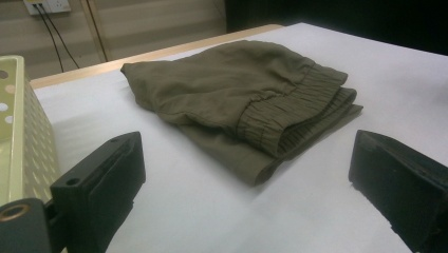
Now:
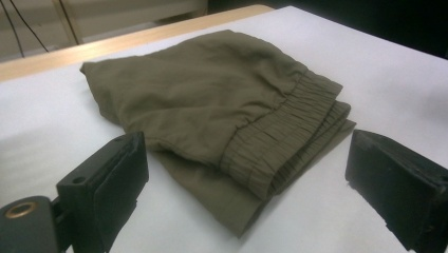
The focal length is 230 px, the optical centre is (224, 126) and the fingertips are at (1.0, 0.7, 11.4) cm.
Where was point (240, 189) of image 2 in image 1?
[255, 150]
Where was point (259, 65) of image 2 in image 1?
[271, 63]
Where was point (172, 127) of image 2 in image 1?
[196, 105]
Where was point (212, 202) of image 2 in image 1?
[230, 159]
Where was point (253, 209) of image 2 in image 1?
[265, 163]
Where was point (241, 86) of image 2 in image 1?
[256, 81]
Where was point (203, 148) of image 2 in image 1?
[222, 116]
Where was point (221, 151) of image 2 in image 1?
[237, 117]
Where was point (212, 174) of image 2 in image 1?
[231, 140]
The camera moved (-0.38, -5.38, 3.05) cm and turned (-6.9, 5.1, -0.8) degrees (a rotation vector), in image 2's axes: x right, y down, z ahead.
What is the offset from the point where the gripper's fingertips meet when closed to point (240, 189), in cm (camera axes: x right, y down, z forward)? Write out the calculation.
Same point in image 1: (255, 150)
Lens distortion: small
Corrected for the turn = (255, 150) rotated by (6.9, -5.1, 0.8) degrees = (234, 122)
Disparity in y = 122 - 189 = -67 px
Pixels from centre = 122 - 126 = -4 px
Depth = (focal length × move down - pixels from centre × move ahead) / disparity = (230 × (-5.38) - (-4) × 3.05) / (-67) = (-1237.4 - (-12.2)) / (-67) = -1225.2 / (-67) = 18.3 cm
Right of the camera = (x - centre x) × depth / focal length = (240 - 224) × 18.3 / 230 = 1.3 cm
Down from the camera = (y - centre y) × depth / focal length = (189 - 126) × 18.3 / 230 = 5.0 cm
Offset = (right, down, depth) - fingertips = (1.3, 5.0, 18.3) - (1.0, 0.7, 11.4) = (0.3, 4.3, 6.9) cm
If I closed now, would that point be between the fingertips? no
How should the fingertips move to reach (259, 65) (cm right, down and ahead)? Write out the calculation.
Same point in image 1: (271, 63)
Lens distortion: small
Corrected for the turn = (271, 63) rotated by (6.9, -5.1, 0.8) degrees = (253, 34)
Disparity in y = 34 - 65 = -31 px
Pixels from centre = 34 - 126 = -92 px
Depth = (focal length × move down - pixels from centre × move ahead) / disparity = (230 × (-5.38) - (-92) × 3.05) / (-31) = (-1237.4 - (-280.6)) / (-31) = -956.8 / (-31) = 30.9 cm
Right of the camera = (x - centre x) × depth / focal length = (259 - 224) × 30.9 / 230 = 4.7 cm
Down from the camera = (y - centre y) × depth / focal length = (65 - 126) × 30.9 / 230 = -8.2 cm
Offset = (right, down, depth) - fingertips = (4.7, -8.2, 30.9) - (1.0, 0.7, 11.4) = (3.7, -8.9, 19.5) cm
If I closed now, would that point be between the fingertips? no
